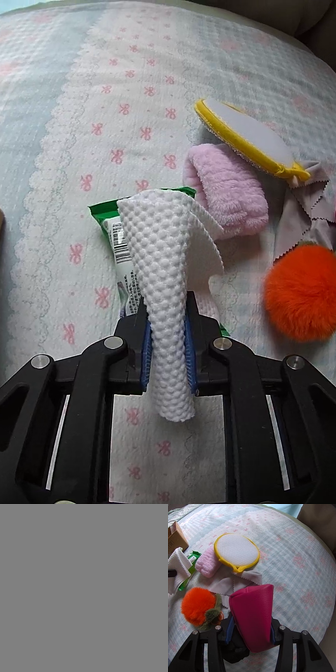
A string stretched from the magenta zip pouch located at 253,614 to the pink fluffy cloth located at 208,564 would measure 0.132m.
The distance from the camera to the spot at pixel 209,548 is 0.147m.
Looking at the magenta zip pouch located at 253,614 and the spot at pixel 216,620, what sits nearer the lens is the magenta zip pouch located at 253,614.
